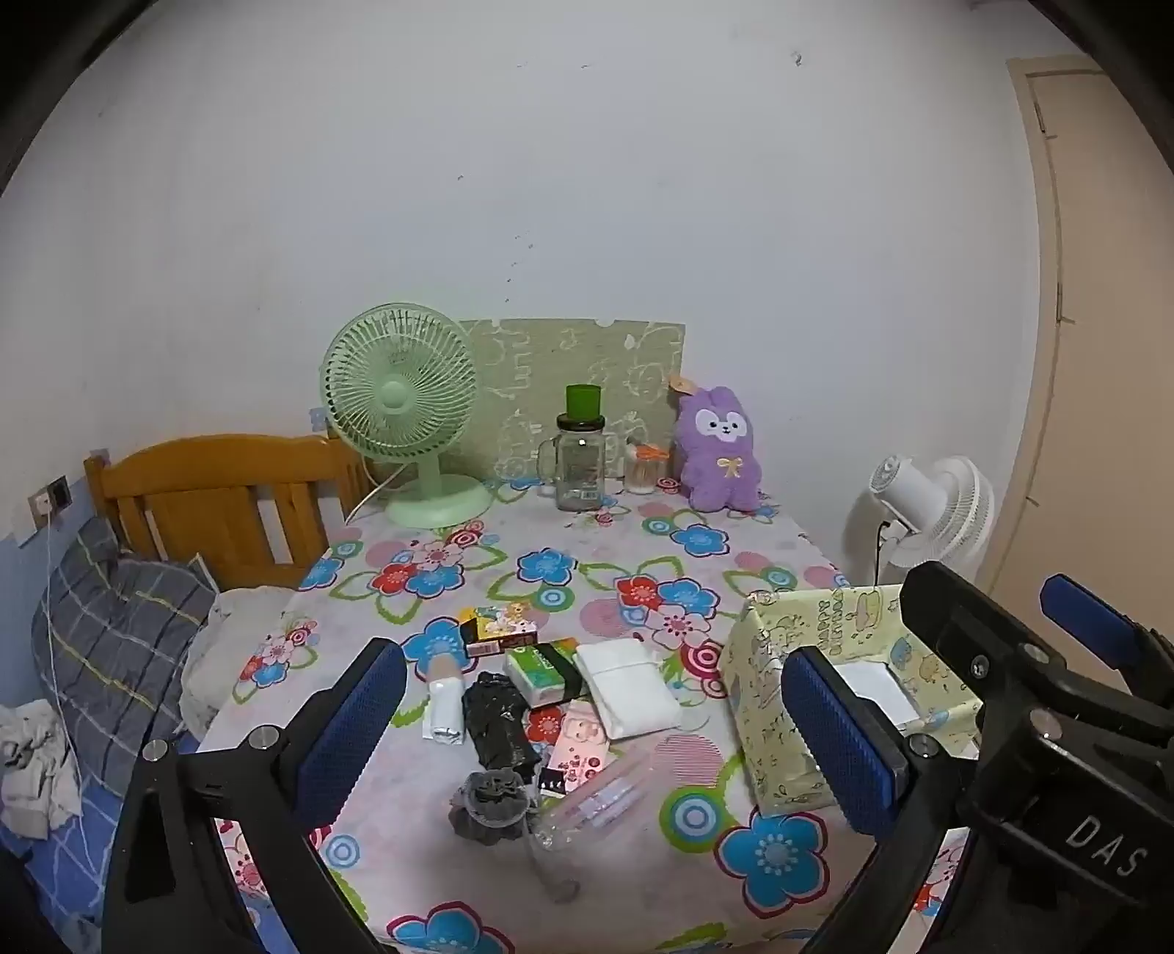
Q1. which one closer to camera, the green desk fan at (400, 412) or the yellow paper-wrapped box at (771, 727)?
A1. The yellow paper-wrapped box is the nearer one.

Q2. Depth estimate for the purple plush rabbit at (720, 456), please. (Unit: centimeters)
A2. 69.4 centimeters.

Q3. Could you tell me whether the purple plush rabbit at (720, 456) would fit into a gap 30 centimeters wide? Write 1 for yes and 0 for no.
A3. 1

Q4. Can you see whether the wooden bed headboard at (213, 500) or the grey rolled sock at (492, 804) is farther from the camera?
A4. The wooden bed headboard is the farther one.

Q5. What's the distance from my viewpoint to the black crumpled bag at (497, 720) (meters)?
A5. The black crumpled bag at (497, 720) sits about 0.306 meters away.

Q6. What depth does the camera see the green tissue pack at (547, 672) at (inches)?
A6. 13.7 inches or so.

